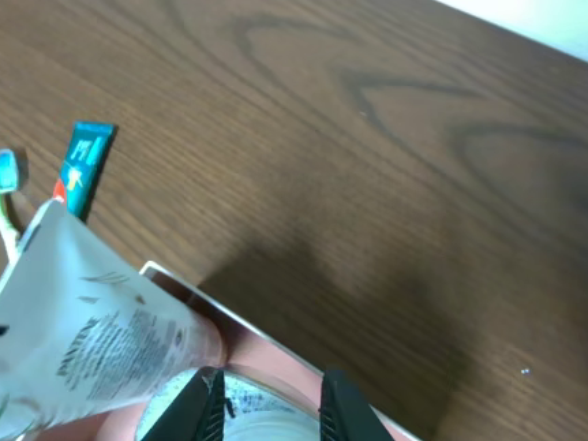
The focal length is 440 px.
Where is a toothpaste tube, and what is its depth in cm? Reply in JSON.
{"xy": [94, 134], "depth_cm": 35.7}
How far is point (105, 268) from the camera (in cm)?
14.5
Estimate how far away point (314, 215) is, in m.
0.329
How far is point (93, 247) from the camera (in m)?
0.138
